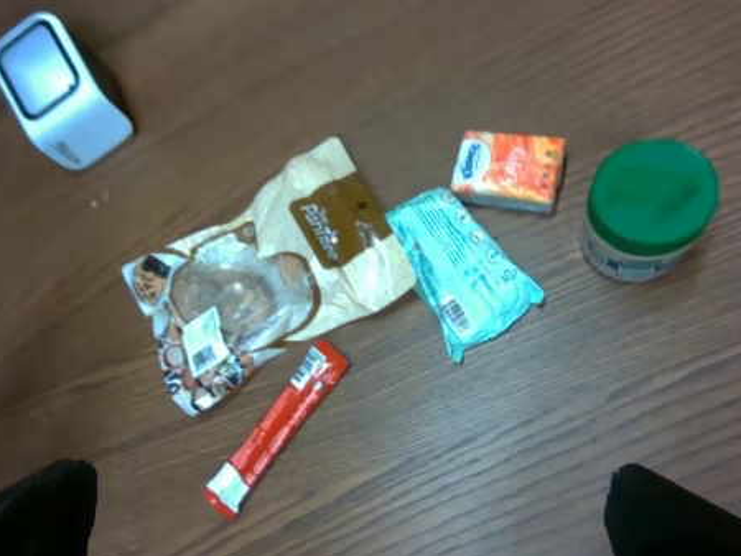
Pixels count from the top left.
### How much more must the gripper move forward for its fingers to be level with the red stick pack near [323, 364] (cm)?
28.6

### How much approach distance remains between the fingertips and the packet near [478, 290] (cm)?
27.7

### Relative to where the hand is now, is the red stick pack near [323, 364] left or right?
left

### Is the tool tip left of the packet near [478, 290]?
yep

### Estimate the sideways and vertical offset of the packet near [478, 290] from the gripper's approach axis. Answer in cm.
8.6 right / 8.5 down

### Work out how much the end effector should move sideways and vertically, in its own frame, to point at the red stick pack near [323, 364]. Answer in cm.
2.6 left / 15.3 down

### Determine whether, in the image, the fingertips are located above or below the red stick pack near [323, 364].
below

